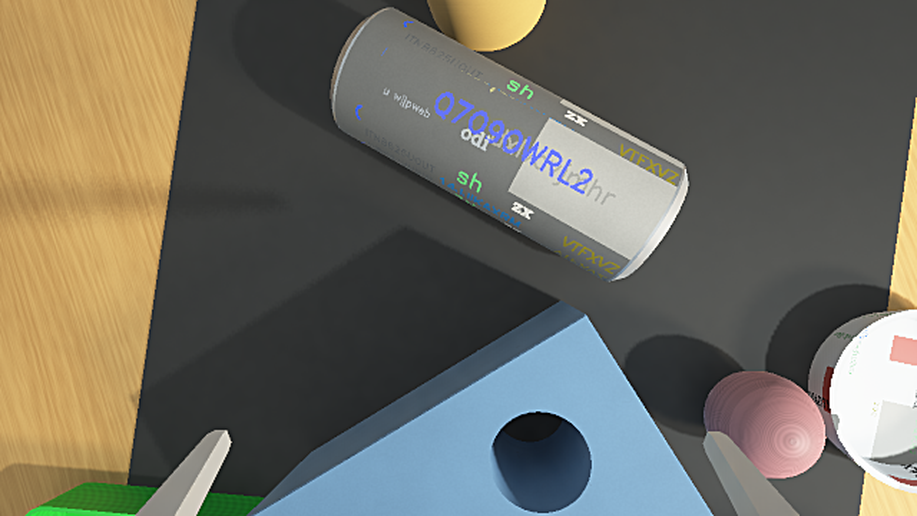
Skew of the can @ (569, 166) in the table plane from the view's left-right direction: 30°
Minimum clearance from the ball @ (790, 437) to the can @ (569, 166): 6.0 cm
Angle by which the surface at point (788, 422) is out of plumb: 70°
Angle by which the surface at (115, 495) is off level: 90°
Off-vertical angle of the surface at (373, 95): 63°
